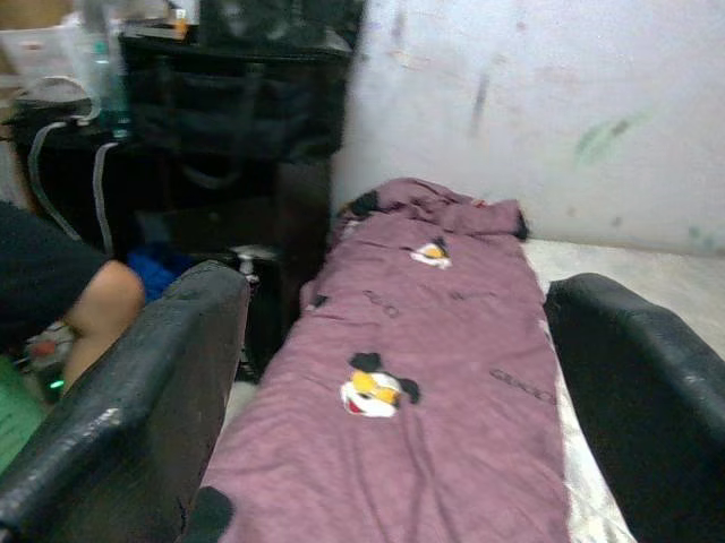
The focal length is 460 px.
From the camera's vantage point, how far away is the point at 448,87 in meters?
1.163

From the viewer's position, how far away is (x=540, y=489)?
50.1 cm

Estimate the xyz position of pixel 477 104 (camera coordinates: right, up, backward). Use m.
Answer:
(0.287, 0.413, -1.162)

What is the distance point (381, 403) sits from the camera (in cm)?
63.2

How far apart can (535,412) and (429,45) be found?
905 mm

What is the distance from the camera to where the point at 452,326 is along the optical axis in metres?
0.800

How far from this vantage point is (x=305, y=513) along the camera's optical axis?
0.477 m

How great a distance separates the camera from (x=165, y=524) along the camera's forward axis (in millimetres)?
66

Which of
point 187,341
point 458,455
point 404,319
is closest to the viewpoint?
point 187,341

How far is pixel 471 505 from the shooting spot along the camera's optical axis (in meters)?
0.484

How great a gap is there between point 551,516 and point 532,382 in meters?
0.232

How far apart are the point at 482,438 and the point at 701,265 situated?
2.945 feet

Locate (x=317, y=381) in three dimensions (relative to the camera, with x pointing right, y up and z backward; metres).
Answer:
(-0.067, -0.166, -0.671)

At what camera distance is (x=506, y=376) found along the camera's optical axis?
0.685 metres

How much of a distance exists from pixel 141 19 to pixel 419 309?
1058mm

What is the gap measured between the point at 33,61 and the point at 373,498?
1.310 metres

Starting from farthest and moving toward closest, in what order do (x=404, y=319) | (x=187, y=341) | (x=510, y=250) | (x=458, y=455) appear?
1. (x=510, y=250)
2. (x=404, y=319)
3. (x=458, y=455)
4. (x=187, y=341)

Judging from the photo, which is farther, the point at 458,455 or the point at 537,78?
the point at 537,78

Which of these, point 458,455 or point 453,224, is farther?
point 453,224

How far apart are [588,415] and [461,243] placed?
1.004 m

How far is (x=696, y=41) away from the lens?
1.005 meters

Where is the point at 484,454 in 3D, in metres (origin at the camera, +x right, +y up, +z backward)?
(0.143, -0.221, -0.546)

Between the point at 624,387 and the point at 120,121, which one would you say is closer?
the point at 624,387
